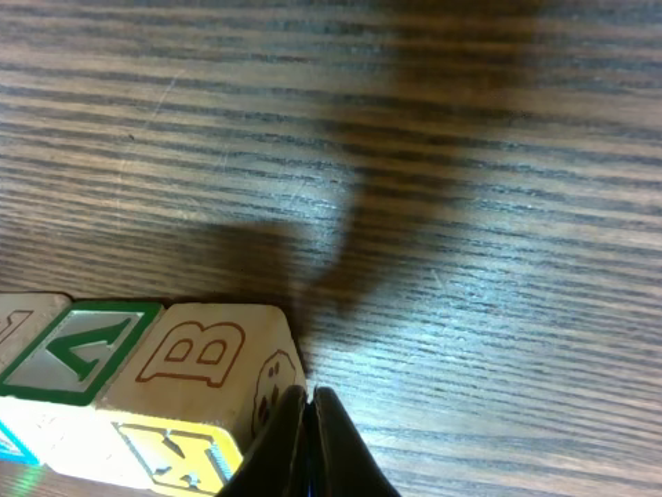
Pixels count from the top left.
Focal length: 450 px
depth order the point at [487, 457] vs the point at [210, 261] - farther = The point at [487, 457].
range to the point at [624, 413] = 0.099 m.
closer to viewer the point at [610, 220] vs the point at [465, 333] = The point at [610, 220].
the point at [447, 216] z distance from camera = 0.079 m.
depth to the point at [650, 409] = 0.097 m.
